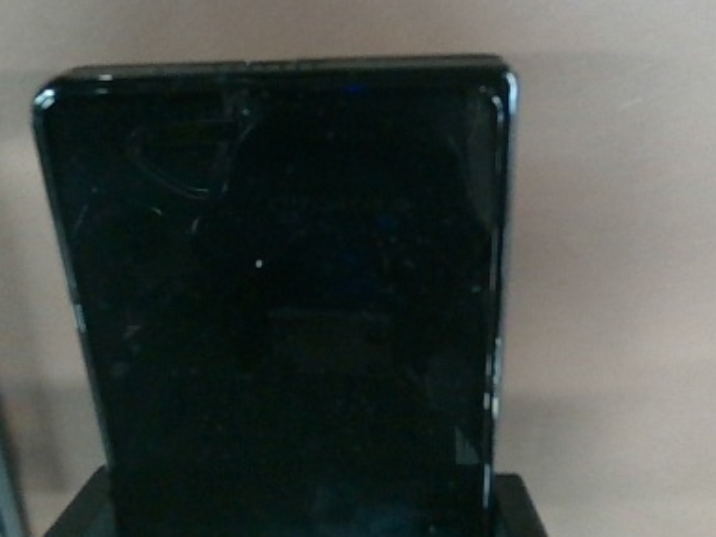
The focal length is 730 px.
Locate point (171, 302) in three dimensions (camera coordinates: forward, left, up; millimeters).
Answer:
(116, 30, -5)

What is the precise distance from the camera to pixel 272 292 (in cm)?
11.5

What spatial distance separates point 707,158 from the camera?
0.139 m

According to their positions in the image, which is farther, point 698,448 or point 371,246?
point 698,448

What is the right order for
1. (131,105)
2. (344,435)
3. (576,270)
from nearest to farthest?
(131,105), (344,435), (576,270)

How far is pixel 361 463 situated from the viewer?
0.128 metres

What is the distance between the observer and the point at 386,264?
0.366ft

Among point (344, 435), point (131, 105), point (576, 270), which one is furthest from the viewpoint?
point (576, 270)

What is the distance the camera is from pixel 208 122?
4.04 inches

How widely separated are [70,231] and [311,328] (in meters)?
0.040

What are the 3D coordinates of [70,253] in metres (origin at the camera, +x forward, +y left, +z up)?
(0.113, 0.045, 0.002)

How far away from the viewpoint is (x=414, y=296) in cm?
11.4

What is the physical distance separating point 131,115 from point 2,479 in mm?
110

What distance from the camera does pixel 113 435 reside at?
5.07 inches

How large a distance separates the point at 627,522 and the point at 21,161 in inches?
6.23

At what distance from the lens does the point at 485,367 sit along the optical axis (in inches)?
4.70

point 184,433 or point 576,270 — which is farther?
point 576,270

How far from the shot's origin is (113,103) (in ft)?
0.335

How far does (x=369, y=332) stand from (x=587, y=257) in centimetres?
5.6

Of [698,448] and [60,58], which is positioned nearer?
[60,58]

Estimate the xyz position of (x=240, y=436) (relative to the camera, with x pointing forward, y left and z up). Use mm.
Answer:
(127, 20, -29)

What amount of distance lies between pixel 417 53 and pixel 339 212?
1.66 inches
